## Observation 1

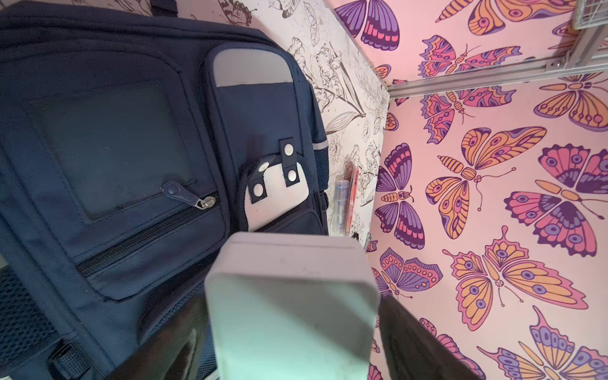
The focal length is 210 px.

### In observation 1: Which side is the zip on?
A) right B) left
B) left

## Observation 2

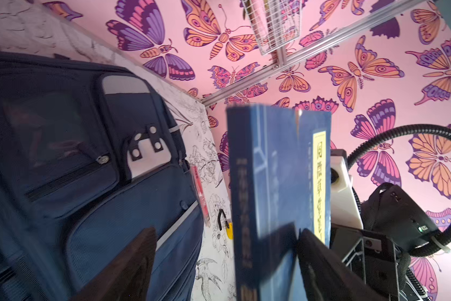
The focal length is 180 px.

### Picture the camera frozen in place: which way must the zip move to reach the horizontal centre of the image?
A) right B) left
A) right

